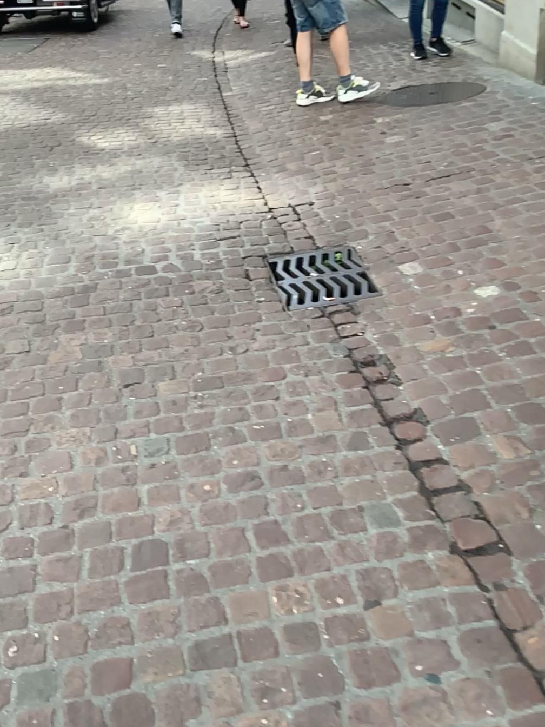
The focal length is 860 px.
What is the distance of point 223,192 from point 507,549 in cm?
277

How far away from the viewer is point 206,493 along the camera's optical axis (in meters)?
2.28

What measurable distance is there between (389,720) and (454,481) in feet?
2.43

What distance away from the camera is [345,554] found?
207cm

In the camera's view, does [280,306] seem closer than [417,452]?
No

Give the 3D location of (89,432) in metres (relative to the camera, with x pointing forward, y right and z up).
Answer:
(2.53, -0.54, -0.20)

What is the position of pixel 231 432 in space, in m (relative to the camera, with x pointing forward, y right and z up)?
(2.51, -0.12, -0.20)

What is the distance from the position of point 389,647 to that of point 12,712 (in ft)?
2.51

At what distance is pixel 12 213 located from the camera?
4218mm

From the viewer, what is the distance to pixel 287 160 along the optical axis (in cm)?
471

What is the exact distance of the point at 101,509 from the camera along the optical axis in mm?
2235

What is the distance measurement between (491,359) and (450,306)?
391mm

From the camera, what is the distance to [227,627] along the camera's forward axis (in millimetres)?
1886

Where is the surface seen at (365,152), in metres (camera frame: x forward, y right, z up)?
(4.68, 0.51, 1.15)

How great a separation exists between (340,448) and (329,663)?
742 millimetres

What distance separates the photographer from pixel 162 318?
3161 millimetres

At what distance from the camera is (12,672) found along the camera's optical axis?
1792 millimetres

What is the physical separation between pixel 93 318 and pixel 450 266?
1388 millimetres

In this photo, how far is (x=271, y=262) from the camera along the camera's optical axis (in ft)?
11.8
